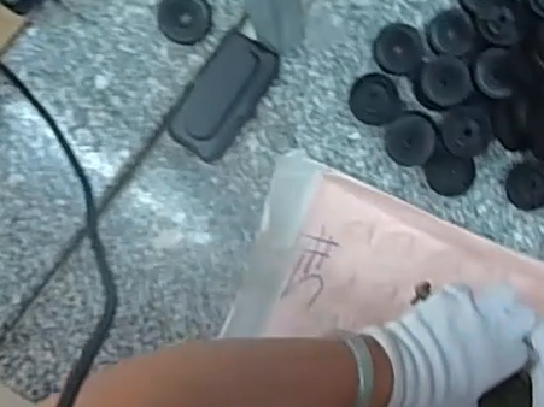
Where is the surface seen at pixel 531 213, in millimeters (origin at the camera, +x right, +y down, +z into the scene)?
(232, 9, 604)

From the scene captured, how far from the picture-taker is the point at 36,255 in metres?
0.632

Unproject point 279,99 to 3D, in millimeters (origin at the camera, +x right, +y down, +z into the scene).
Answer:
(9, -90, 624)

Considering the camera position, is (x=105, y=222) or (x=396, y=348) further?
(x=105, y=222)

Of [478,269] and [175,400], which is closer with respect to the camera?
[175,400]

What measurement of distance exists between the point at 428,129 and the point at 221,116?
17.3 centimetres

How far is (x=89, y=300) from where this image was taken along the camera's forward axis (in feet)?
2.069

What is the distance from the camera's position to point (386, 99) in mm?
613

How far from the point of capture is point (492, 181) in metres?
0.607

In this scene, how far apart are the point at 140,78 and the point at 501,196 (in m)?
0.325

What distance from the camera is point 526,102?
0.574m

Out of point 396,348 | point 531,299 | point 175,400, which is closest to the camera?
point 175,400

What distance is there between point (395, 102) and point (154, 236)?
0.235m

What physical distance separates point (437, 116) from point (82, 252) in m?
0.321

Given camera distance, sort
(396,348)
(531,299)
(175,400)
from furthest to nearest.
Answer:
(531,299)
(396,348)
(175,400)

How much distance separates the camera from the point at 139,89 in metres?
0.631

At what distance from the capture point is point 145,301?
24.69 inches

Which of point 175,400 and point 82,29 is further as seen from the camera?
point 82,29

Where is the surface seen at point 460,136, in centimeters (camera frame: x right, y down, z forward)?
(16.1, -5.8, 58.9)

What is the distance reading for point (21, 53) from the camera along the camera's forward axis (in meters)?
0.636

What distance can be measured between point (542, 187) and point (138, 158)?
0.348 m

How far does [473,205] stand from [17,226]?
1.252 ft

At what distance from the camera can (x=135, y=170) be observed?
63.1 cm
